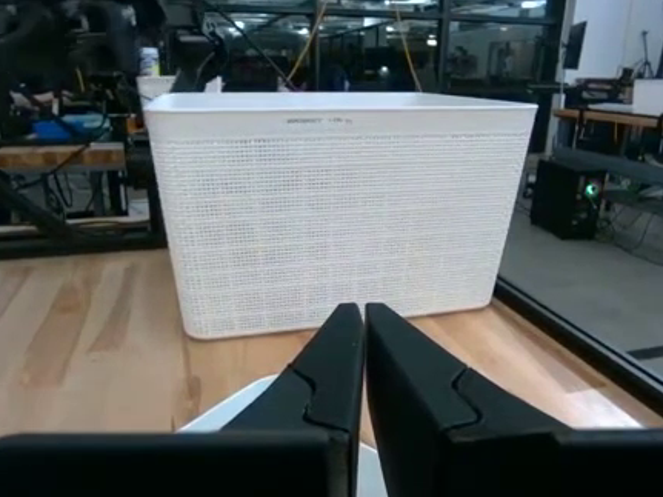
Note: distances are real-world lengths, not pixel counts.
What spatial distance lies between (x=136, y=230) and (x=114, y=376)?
1.218 ft

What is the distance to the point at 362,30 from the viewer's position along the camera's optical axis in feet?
14.955

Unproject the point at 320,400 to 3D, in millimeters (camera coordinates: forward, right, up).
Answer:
(66, -1, -20)

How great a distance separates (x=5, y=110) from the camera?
5.683ft

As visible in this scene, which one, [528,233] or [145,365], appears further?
[528,233]

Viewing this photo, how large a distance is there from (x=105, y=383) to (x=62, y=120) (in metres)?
1.630

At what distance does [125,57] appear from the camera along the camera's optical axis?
461 mm

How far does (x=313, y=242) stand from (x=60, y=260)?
0.414 meters

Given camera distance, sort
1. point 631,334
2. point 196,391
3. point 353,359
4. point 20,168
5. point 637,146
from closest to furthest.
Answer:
point 353,359, point 196,391, point 20,168, point 631,334, point 637,146

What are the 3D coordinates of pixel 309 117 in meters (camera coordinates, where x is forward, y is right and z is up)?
(0.417, -0.018, 0.108)

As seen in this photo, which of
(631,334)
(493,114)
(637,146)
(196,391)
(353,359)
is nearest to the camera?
(353,359)

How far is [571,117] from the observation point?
3.480 m

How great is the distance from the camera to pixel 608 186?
11.397 ft

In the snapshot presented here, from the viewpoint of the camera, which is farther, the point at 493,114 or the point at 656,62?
the point at 656,62

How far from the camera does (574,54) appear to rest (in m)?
3.731

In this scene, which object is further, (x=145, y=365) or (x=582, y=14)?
(x=582, y=14)

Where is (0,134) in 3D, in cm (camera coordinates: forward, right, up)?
(168.6, -112.9, 38.9)

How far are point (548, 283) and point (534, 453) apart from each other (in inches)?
121.36

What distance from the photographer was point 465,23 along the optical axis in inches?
185.40

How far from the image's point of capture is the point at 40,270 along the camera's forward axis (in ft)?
2.128

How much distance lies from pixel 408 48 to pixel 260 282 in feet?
15.198

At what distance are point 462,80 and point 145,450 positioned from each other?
5.221m

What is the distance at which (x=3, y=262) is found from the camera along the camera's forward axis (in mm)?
671
